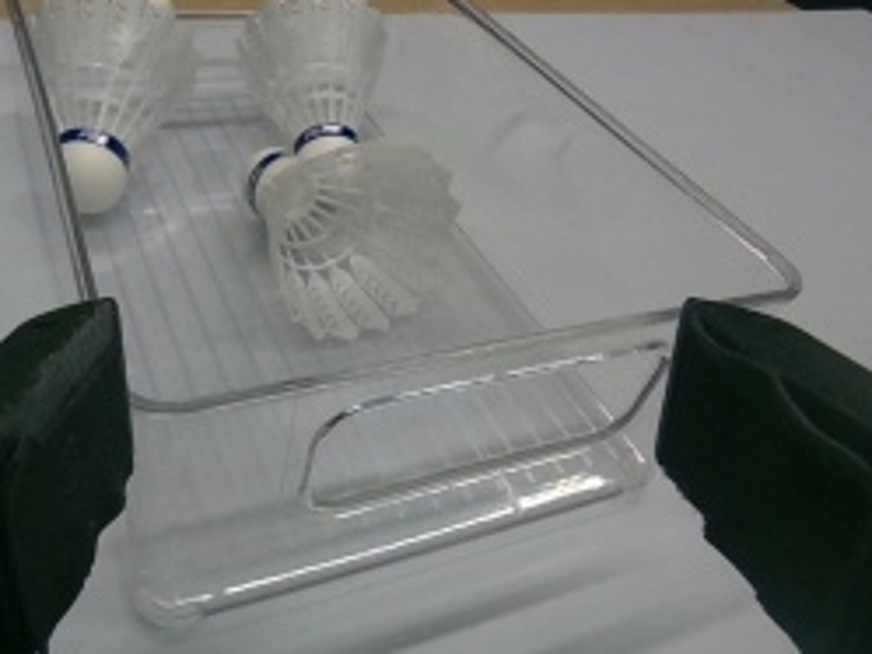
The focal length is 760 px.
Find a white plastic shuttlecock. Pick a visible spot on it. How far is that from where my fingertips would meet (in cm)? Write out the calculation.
Where the fingertips would meet: at (411, 391), depth ≈ 11.2 cm
White plastic shuttlecock: at (365, 271), depth ≈ 26.3 cm
Ahead = object depth − fingertip depth = 26.3 − 11.2 = 15.1 cm
Right of the fingertips ≈ -0.2 cm
Down from the fingertips ≈ -3.9 cm
Total distance = √(ahead² + right² + down²) = √(15.1² + (-0.2)² + (-3.9)²) = 15.6 cm
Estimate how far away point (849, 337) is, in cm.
29.7
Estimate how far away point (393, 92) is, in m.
0.384
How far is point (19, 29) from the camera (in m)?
0.205
